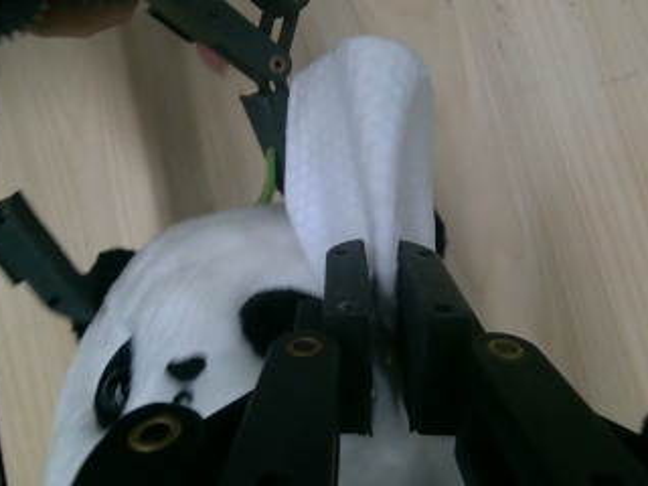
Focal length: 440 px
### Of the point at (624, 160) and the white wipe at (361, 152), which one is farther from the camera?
The point at (624, 160) is further.

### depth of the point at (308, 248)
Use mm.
About 99 mm from the camera.

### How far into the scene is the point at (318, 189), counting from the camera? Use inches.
Maybe 3.9 in.

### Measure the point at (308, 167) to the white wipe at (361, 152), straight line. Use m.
Looks like 0.012 m.

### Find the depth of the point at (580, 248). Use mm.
Its depth is about 194 mm.

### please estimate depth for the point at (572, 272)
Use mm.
Roughly 193 mm.

